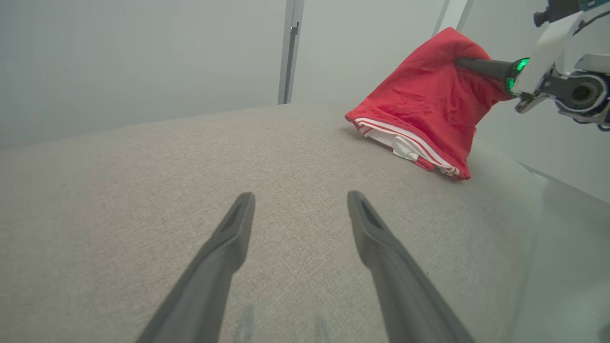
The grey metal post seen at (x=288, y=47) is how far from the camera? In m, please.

Its depth is about 0.757 m.

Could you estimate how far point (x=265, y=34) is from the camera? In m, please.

Approximately 0.685 m.

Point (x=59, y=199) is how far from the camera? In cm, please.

I'd say 19.6 cm.

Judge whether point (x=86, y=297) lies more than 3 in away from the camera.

Yes

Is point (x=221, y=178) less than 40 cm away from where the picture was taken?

Yes

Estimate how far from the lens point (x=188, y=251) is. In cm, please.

17.4 cm.

